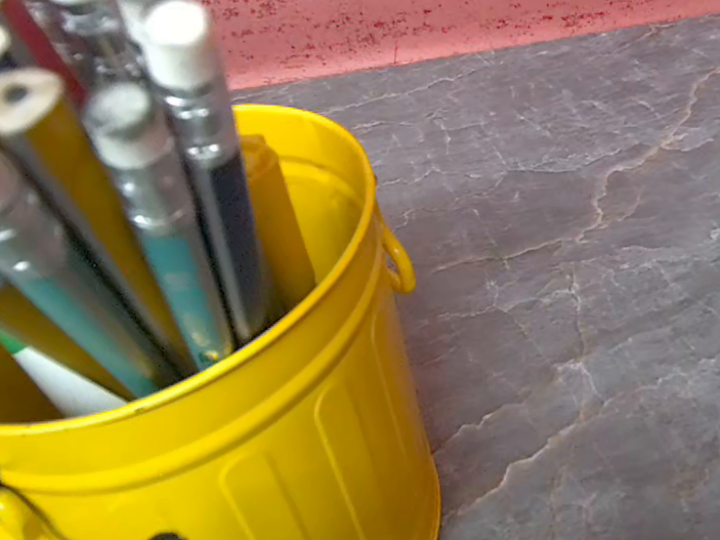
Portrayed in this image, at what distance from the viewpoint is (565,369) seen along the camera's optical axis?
0.249 meters

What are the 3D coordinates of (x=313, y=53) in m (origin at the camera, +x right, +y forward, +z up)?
(-0.028, 0.474, 0.138)

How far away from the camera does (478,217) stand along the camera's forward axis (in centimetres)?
32.0

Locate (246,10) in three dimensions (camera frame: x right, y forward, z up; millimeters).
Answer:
(-69, 456, 157)

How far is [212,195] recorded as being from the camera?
3.67 inches

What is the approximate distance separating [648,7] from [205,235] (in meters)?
0.448

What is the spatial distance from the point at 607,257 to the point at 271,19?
282 mm

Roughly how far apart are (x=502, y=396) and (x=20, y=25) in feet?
0.651

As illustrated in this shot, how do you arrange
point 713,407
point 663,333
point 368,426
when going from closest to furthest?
point 368,426 < point 713,407 < point 663,333

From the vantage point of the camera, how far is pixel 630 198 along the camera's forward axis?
1.000 ft

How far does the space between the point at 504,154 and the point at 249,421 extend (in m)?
0.247

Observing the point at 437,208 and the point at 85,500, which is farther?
the point at 437,208

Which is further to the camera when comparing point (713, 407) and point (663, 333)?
point (663, 333)

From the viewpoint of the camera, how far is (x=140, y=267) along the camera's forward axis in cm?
10.1

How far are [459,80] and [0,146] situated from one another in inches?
14.19

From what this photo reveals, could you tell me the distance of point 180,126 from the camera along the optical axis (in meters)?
0.081

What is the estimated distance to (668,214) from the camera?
0.292 m

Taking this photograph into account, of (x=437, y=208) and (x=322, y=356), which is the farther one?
(x=437, y=208)

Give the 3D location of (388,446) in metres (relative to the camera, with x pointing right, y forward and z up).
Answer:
(0.009, 0.176, -0.039)

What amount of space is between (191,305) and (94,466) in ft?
0.134

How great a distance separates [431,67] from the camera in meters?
0.427

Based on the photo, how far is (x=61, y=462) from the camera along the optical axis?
133mm

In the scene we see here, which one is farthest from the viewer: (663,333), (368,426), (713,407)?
(663,333)
